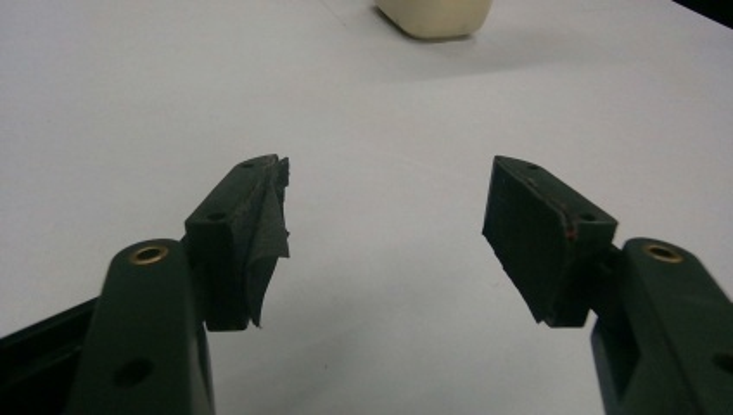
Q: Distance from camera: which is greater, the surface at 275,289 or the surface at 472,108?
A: The surface at 472,108
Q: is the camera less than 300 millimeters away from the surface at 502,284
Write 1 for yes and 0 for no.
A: 1
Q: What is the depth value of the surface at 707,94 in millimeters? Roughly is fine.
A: Approx. 339 millimeters
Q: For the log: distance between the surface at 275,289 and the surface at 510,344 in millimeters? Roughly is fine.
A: Approx. 91 millimeters
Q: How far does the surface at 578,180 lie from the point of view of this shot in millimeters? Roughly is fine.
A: Approx. 217 millimeters
